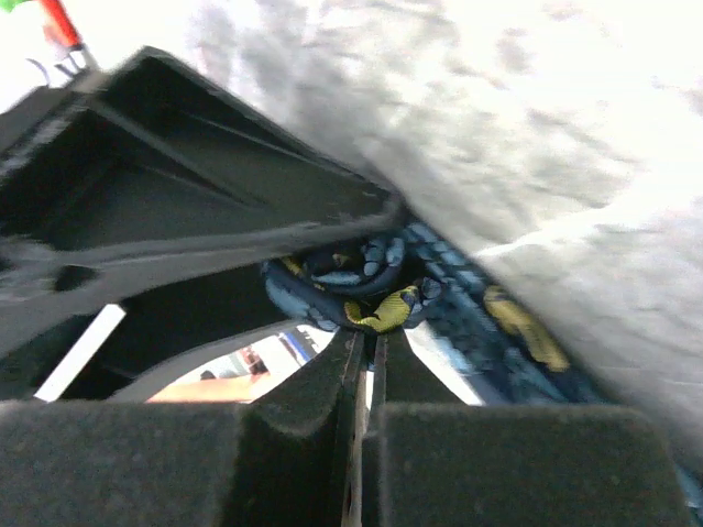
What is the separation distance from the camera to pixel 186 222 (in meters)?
0.124

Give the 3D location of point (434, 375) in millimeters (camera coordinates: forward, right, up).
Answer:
(91, 16, -22)

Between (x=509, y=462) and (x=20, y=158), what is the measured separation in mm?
123

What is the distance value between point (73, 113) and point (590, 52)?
11.5cm

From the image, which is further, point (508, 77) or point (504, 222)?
point (504, 222)

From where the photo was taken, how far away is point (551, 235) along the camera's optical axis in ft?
0.311

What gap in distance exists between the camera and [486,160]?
0.099 m

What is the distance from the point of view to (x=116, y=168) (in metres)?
0.132

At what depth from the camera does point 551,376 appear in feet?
0.366

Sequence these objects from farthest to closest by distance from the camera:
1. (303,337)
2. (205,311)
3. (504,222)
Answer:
1. (303,337)
2. (205,311)
3. (504,222)

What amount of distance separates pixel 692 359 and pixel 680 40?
57 millimetres

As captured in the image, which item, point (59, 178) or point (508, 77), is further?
point (59, 178)

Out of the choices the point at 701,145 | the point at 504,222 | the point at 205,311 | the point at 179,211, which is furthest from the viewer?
the point at 205,311

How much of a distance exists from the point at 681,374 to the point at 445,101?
7.2cm

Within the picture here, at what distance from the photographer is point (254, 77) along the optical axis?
178 mm

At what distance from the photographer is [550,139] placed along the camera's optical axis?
8.2cm

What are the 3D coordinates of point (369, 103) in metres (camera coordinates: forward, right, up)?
(0.124, 0.005, 0.042)

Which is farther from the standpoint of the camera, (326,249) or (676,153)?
(326,249)

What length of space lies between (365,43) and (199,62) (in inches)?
5.47

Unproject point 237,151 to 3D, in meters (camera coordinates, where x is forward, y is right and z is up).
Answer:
(0.136, -0.032, 0.031)

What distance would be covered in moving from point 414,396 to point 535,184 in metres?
0.047

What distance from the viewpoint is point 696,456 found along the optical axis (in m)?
0.095

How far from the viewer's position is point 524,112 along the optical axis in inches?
3.28
